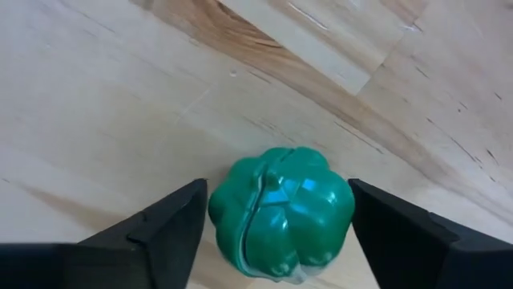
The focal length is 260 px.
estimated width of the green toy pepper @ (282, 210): 45 mm
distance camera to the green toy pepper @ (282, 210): 77 mm
